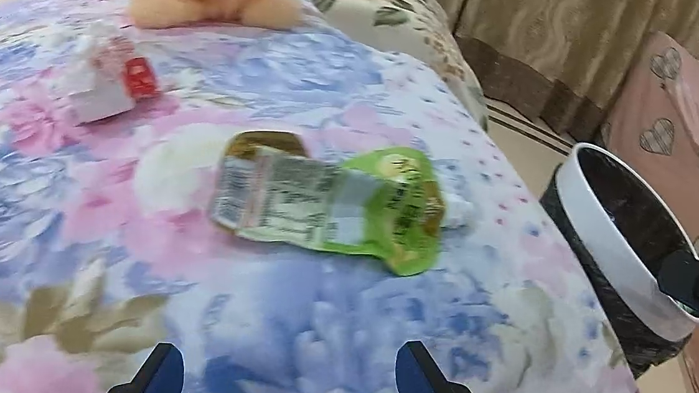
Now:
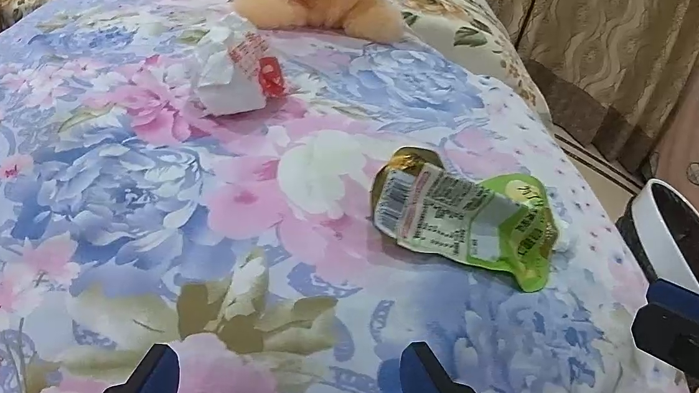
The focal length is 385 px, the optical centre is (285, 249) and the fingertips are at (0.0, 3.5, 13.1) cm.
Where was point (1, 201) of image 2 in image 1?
out of view
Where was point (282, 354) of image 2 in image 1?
[108, 353]
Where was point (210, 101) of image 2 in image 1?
[81, 109]
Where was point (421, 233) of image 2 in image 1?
[268, 221]
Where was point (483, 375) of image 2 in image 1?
[333, 372]
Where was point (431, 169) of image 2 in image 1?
[269, 152]
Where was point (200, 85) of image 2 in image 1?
[68, 94]
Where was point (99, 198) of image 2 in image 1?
out of view
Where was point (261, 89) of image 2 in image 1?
[127, 92]
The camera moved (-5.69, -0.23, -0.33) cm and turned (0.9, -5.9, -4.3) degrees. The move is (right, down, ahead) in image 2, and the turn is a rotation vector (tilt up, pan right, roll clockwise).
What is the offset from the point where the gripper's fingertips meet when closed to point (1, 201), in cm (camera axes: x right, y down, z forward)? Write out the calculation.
Same point in image 1: out of view, so can't triangulate
Depth by eye ≈ 18.1 cm
Right of the camera ≈ -16.8 cm
Down from the camera ≈ -2.8 cm
From the fingertips = (right, down, depth) − fingertips = (-16.8, -2.8, 18.1) − (0.0, 3.5, 13.1) = (-16.8, -6.3, 5.0) cm
Between the fingers? no
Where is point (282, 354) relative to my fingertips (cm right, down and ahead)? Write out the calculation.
Same point in image 1: (108, 353)
Lens distortion: too large to triangulate
Depth by eye ≈ 14.6 cm
Right of the camera = (x − centre x) × depth / focal length = (282 − 285) × 14.6 / 385 = -0.1 cm
Down from the camera = (y − centre y) × depth / focal length = (354 − 249) × 14.6 / 385 = 4.0 cm
From the fingertips = (right, down, depth) − fingertips = (-0.1, 4.0, 14.6) − (0.0, 3.5, 13.1) = (-0.1, 0.5, 1.5) cm
Between the fingers? maybe
